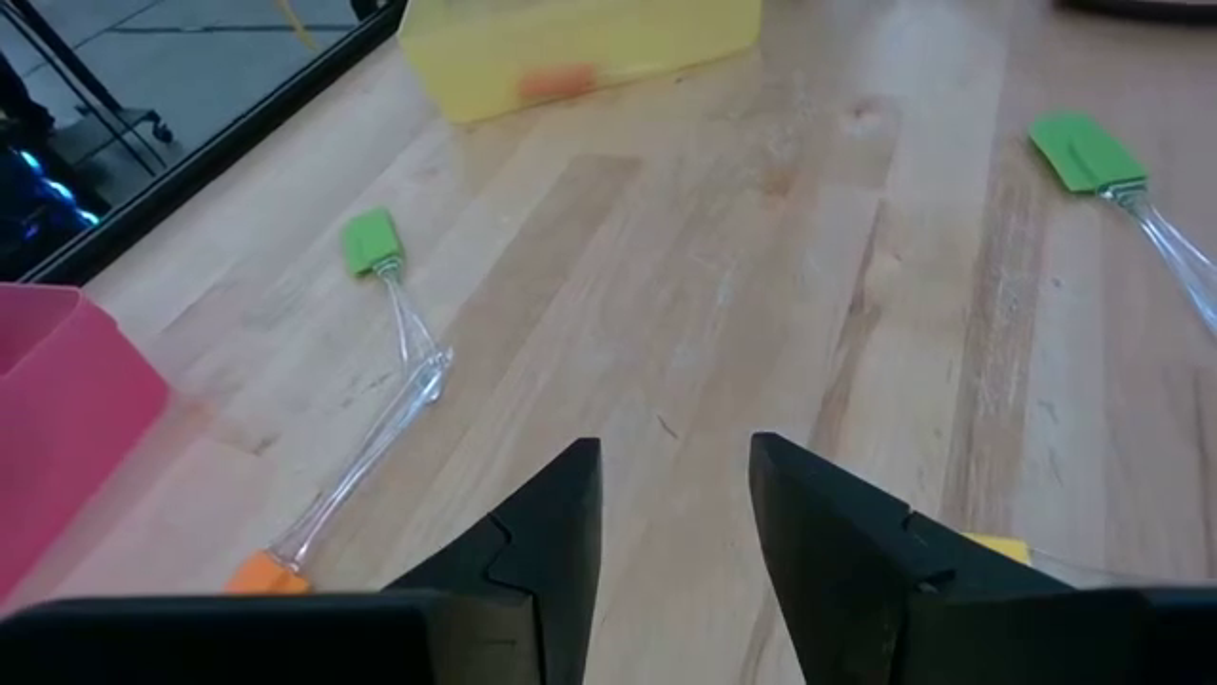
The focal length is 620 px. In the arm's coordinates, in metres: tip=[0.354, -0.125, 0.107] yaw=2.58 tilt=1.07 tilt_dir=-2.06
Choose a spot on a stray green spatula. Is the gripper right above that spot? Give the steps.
Stray green spatula: at (1096, 164)
Where the gripper would land: (699, 649)
Offset right in the image: about 0.211 m
Offset up in the image: about 0.202 m
Image right, in the arm's axes = (cos(yaw), sin(yaw)) = (cos(2.58), sin(2.58)) = (-0.846, 0.533)
Image up, in the arm's axes = (-sin(yaw), cos(yaw)) = (-0.533, -0.846)
Move = offset right * image right + offset up * image up = 0.211 * (-0.846, 0.533) + 0.202 * (-0.533, -0.846) = (-0.286, -0.058) m
Target = tip + move = (0.354, -0.125) + (-0.286, -0.058) = (0.068, -0.183) m
Distance to move = sqrt((-0.286)^2 + (-0.058)^2) = 0.292 m
Lined up (within 0.02 m)? 0.292 >= 0.02, so no
